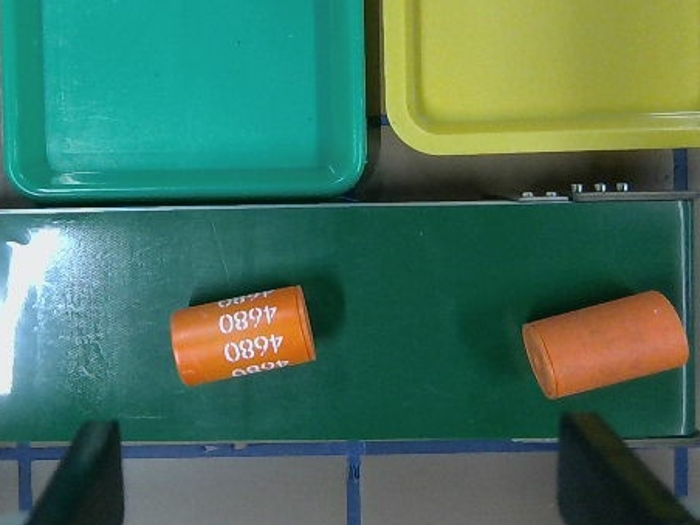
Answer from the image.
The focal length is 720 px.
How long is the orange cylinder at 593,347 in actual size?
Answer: 0.093m.
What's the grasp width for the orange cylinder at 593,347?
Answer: 0.046m.
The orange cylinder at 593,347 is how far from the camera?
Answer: 0.432m.
